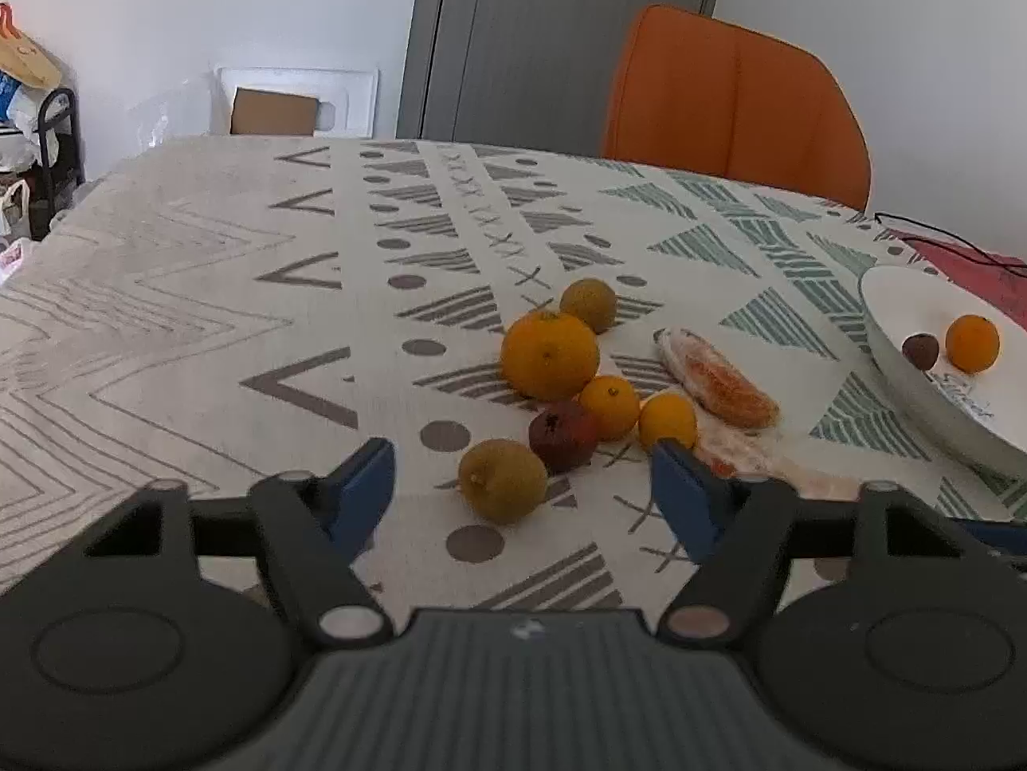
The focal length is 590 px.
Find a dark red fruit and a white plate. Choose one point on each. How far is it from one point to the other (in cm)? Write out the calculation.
Dark red fruit: pixel (565, 432), depth ≈ 20.1 cm
White plate: pixel (1021, 418), depth ≈ 28.5 cm
Offset in the image plane ≈ 31.5 cm
Depth offset = 28.5 - 20.1 = 8.4 cm
Straight-line distance = √(offset in the image plane² + depth offset²) = √(31.5² + 8.4²) = 32.6 cm
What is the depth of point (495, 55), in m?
1.566
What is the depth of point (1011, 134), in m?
0.742
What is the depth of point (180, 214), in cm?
30.7
